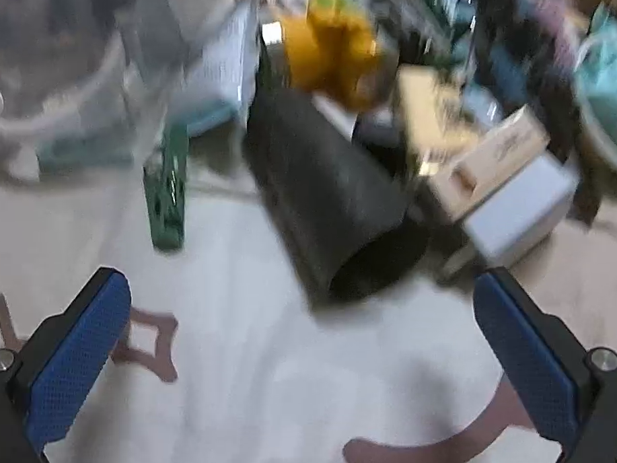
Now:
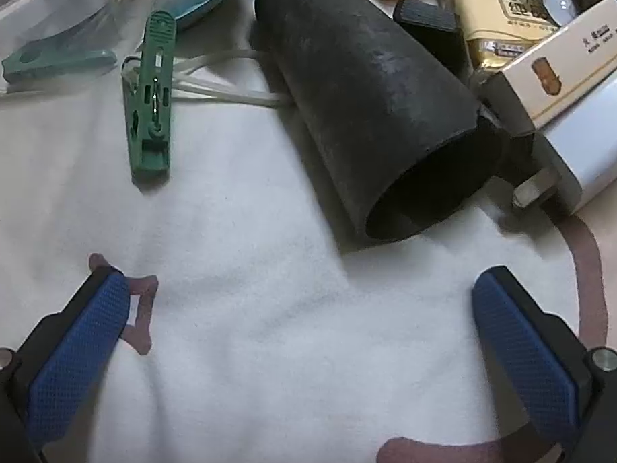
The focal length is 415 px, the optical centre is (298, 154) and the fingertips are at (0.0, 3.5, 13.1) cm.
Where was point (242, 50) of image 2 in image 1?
[237, 155]
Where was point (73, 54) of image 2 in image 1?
[100, 153]
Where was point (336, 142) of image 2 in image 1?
[307, 228]
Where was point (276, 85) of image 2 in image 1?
[264, 185]
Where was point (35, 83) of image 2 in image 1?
[67, 173]
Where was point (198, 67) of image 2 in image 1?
[204, 167]
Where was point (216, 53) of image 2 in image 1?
[217, 156]
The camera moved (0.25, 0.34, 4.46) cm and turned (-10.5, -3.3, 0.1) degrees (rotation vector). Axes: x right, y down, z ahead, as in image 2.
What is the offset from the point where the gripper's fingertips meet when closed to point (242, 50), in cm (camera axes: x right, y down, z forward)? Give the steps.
Same point in image 1: (237, 155)
Lens distortion: too large to triangulate
Depth ≈ 14.6 cm
Right of the camera = (x − centre x) × depth ÷ focal length = (242 − 298) × 14.6 ÷ 415 = -2.0 cm
Down from the camera = (y − centre y) × depth ÷ focal length = (50 − 154) × 14.6 ÷ 415 = -3.7 cm
Offset = (right, down, depth) − fingertips = (-2.0, -3.7, 14.6) − (0.0, 3.5, 13.1) = (-2.0, -7.2, 1.5) cm
Is that point where the fingertips would close? no
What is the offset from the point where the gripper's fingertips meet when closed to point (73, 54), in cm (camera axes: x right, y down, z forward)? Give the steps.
Same point in image 1: (100, 153)
Lens distortion: too large to triangulate
Depth ≈ 14.6 cm
Right of the camera ≈ -9.1 cm
Down from the camera ≈ -4.0 cm
Offset = (right, down, depth) − fingertips = (-9.1, -4.0, 14.6) − (0.0, 3.5, 13.1) = (-9.1, -7.5, 1.5) cm
Is that point where the fingertips would close? no
